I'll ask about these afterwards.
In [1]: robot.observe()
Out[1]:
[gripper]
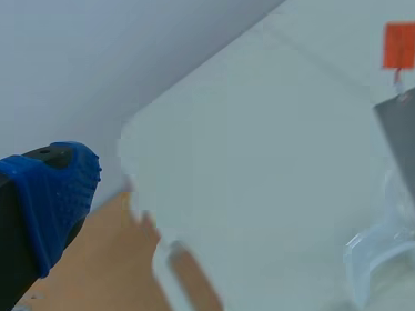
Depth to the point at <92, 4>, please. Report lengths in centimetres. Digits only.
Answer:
64.3
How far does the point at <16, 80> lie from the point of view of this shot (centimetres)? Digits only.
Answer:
65.4
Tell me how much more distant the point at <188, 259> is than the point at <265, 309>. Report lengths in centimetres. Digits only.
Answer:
7.1
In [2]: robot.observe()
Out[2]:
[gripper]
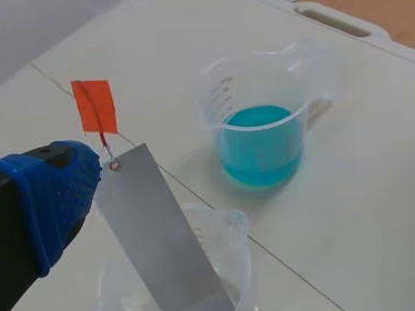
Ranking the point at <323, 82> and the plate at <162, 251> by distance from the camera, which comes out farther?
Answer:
point at <323, 82>
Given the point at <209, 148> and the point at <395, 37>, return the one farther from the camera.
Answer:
point at <395, 37>
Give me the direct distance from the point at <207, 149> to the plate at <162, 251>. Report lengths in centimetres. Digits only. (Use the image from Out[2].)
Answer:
15.6
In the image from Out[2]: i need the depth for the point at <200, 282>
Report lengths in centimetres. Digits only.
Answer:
30.2
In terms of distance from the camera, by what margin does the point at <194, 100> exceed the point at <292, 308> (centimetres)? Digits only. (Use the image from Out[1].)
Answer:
21.8
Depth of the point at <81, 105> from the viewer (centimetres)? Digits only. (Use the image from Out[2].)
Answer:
24.6
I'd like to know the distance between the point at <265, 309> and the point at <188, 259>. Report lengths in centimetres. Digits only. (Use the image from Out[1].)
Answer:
10.5
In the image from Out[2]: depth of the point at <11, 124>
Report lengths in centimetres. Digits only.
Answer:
51.1
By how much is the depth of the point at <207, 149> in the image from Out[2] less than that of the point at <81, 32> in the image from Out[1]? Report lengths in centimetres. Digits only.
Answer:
23.3
